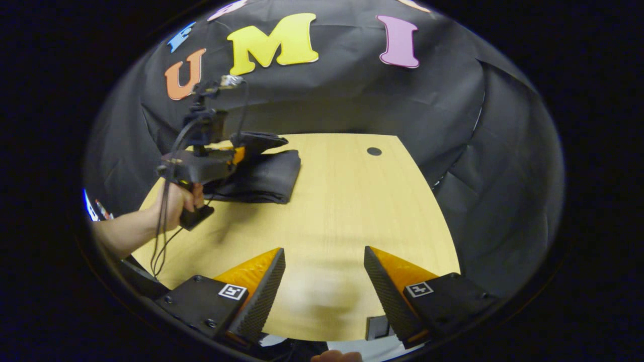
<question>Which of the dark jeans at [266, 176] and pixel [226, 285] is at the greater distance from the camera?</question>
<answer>The dark jeans at [266, 176]</answer>
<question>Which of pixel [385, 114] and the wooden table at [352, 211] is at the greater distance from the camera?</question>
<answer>Pixel [385, 114]</answer>
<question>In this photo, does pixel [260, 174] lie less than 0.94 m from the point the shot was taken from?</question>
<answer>Yes</answer>
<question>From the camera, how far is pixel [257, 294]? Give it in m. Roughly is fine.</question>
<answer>0.07 m</answer>
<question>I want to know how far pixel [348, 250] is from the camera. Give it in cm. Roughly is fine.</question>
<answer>31 cm</answer>
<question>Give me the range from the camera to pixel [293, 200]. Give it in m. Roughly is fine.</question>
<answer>0.42 m</answer>
